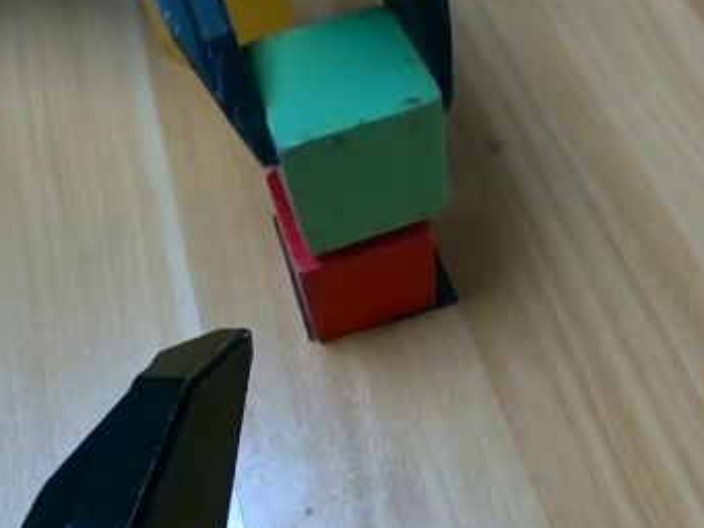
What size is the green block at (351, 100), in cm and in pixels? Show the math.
Actual span ~ 6.0 cm
Endpoints: (328, 20), (389, 230)
Span in pixels = sqrt((389 - 328)**2 + (230 - 20)**2) = 219 px
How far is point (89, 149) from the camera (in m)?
0.299
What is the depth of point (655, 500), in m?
0.217
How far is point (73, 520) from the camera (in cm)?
8.1
